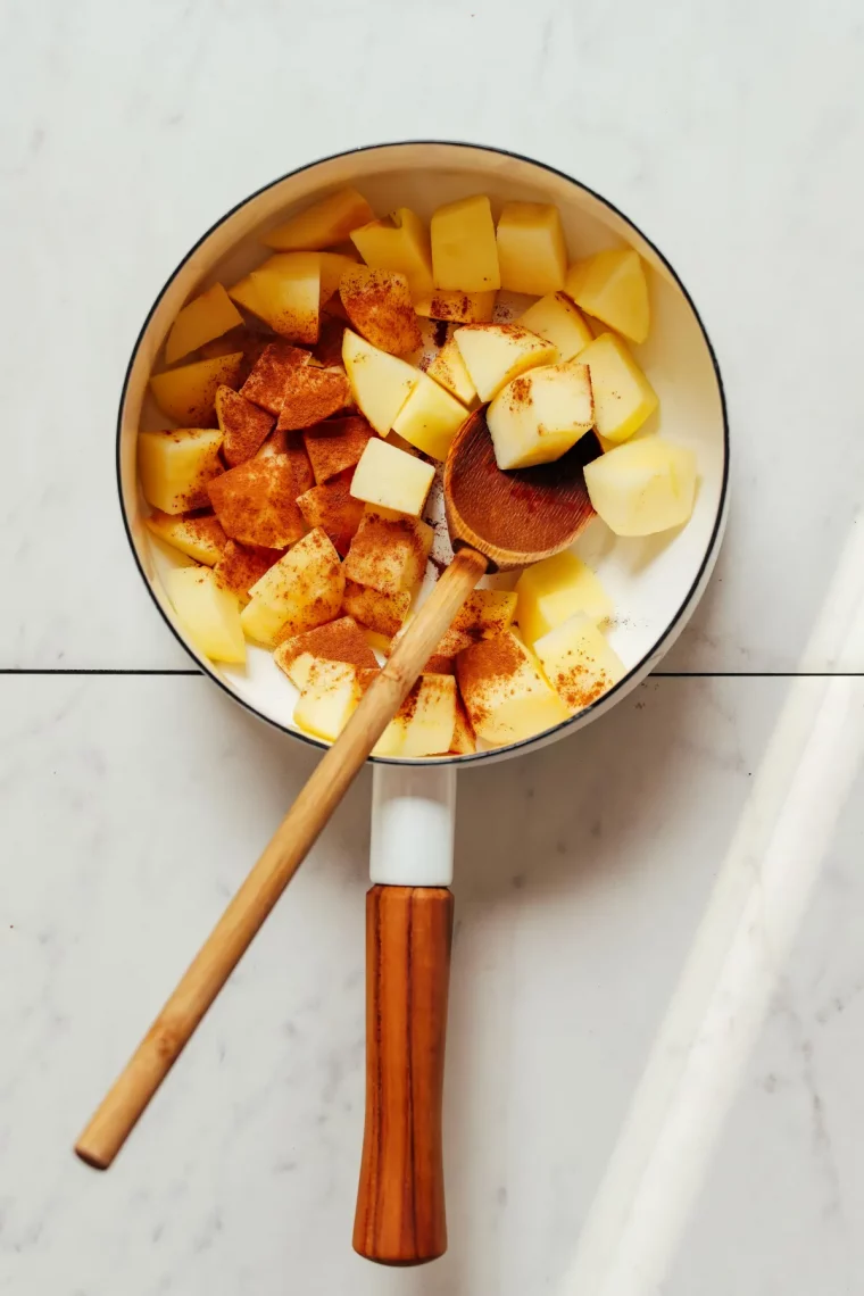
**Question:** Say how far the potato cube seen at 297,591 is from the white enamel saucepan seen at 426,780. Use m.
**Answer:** 0.088 m

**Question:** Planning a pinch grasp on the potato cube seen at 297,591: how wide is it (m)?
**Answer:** 0.026 m

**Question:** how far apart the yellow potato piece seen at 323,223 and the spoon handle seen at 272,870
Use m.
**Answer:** 0.214 m

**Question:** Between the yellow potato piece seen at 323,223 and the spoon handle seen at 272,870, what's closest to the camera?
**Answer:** the spoon handle

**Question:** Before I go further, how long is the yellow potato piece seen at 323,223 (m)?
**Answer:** 0.035 m

